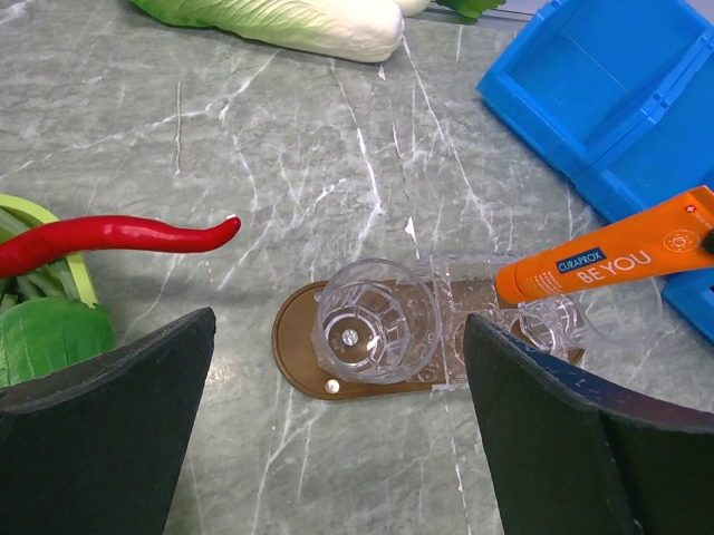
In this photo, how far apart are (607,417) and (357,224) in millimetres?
379

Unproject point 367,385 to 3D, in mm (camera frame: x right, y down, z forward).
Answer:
(10, 95, 362)

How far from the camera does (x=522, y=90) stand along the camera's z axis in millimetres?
476

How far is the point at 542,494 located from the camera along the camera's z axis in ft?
0.28

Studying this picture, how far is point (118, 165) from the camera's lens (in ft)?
1.30

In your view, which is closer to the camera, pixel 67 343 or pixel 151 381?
pixel 151 381

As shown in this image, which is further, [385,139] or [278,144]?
[385,139]

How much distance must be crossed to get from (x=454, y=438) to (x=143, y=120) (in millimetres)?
416

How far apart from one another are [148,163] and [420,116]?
11.53 inches

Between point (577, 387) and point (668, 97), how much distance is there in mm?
495

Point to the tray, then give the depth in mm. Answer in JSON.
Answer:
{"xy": [299, 348], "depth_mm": 357}

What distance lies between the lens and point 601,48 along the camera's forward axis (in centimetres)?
58.7

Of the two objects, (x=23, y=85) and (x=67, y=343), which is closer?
(x=67, y=343)

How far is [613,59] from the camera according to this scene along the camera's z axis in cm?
58.7

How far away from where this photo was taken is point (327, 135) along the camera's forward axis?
461 mm

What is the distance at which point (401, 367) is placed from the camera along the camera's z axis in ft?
0.99

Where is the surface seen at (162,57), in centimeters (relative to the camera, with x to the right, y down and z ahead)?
(-19.7, -21.8, 44.2)

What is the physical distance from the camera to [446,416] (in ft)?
1.30
